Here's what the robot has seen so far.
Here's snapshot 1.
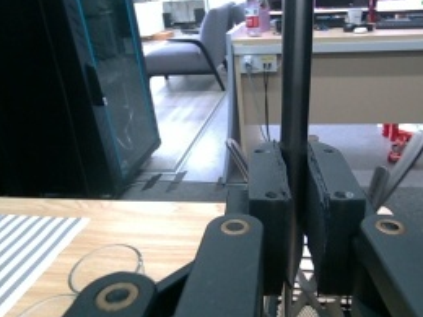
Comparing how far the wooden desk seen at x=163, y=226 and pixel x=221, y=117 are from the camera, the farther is pixel x=221, y=117.
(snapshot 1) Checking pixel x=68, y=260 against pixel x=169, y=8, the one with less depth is pixel x=68, y=260.
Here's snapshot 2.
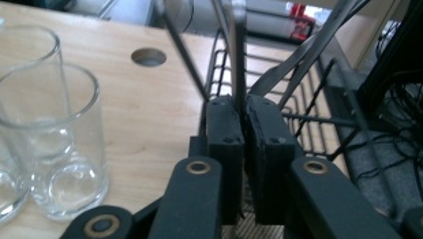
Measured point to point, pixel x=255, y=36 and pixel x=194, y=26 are 0.40 meters apart.
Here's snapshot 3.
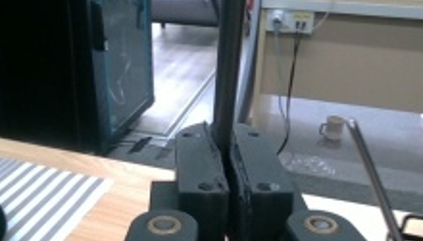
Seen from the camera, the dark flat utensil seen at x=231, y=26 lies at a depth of 0.09 meters.
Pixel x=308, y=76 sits 1.67 meters from the camera.
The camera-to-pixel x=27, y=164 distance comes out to 0.61 meters.
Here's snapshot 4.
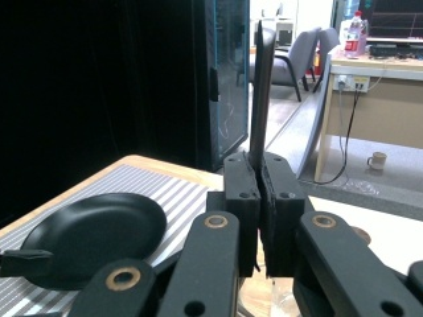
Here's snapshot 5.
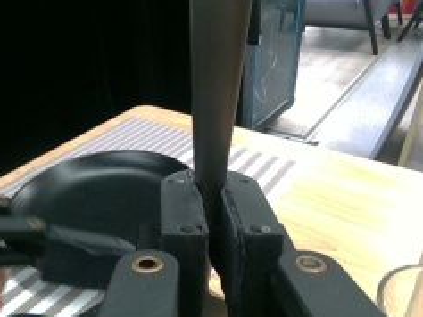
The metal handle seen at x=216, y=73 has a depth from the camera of 0.07 meters.
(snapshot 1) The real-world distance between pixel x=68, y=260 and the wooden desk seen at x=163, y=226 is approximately 0.13 meters.
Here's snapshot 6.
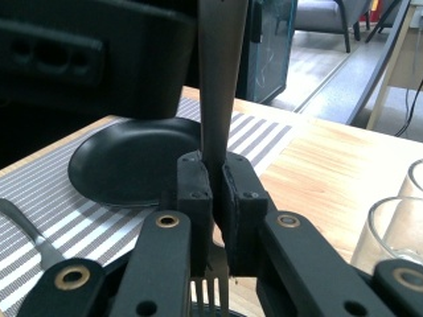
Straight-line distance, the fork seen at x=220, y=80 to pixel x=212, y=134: 0.02 meters.
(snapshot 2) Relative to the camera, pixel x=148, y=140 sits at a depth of 0.31 meters.
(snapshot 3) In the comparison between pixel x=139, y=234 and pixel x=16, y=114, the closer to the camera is pixel x=139, y=234.
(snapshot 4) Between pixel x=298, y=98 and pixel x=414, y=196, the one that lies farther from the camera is pixel x=298, y=98.
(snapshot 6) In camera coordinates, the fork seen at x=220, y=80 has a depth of 0.07 meters.
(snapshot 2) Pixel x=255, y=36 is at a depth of 1.90 meters.
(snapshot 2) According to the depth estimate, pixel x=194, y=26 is 1.84 meters from the camera.
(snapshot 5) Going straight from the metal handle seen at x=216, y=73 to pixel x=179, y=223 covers 0.03 meters.
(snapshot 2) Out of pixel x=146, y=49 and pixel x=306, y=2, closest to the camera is pixel x=146, y=49.
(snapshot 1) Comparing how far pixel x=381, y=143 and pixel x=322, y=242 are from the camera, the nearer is pixel x=322, y=242.
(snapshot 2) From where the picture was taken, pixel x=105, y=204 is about 0.25 meters away.
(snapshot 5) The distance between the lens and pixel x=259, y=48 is 1.66 meters.
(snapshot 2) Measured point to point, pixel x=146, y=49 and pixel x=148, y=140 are 0.18 meters apart.
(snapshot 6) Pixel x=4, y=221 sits 0.32 meters from the camera.
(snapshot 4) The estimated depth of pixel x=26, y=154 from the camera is 1.21 meters.
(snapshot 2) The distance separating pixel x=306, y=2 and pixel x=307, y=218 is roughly 1.69 meters.
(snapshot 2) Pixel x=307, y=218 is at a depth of 0.06 meters.
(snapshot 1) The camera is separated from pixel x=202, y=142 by 2.44 meters.
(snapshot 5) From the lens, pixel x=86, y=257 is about 0.16 meters away.
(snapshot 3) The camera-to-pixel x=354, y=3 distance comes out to 1.50 meters.
